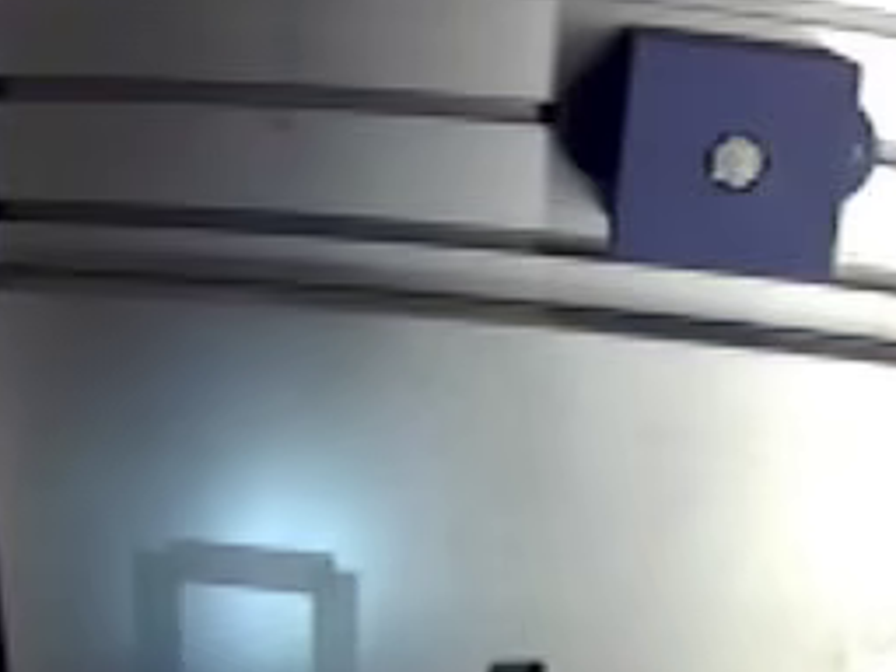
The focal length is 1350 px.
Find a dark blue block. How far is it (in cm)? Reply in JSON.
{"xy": [719, 89], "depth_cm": 41.2}
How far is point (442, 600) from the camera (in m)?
0.55
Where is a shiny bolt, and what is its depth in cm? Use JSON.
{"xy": [733, 159], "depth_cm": 42.7}
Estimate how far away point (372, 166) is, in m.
0.49
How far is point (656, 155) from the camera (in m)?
0.42
